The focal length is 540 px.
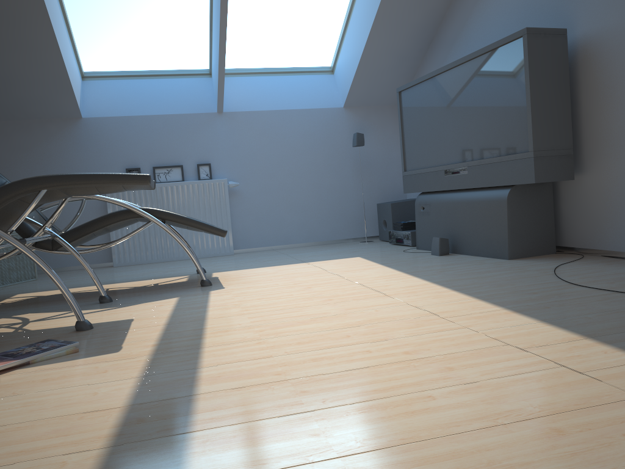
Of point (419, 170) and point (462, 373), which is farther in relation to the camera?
point (419, 170)

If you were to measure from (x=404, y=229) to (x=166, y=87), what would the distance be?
292cm

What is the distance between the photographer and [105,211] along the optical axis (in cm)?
546

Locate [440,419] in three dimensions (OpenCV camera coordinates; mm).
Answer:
(281, 405, 1183)

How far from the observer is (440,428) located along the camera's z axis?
114 centimetres

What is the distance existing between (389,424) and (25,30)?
14.7ft

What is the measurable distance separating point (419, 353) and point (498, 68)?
258 centimetres

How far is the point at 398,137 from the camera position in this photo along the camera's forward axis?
244 inches

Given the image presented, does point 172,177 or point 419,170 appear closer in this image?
point 419,170

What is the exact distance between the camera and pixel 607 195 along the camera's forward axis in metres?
3.34

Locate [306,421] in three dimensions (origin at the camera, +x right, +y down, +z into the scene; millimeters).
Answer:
(-13, 426, 1237)

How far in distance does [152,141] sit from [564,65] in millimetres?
3874

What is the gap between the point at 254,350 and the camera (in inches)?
73.9

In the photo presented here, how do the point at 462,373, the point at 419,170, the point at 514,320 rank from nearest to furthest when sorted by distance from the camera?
the point at 462,373 → the point at 514,320 → the point at 419,170

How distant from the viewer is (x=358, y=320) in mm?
2203

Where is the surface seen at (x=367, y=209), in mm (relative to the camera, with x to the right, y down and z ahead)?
(626, -280, 6134)

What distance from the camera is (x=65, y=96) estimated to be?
5.07 meters

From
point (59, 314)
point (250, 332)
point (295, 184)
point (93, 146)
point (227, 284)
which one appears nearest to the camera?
point (250, 332)

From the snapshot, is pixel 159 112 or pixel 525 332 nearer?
pixel 525 332

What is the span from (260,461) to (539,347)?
0.99 m

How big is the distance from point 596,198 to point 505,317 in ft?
6.01

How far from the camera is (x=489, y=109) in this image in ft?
12.2

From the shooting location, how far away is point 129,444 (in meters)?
1.19
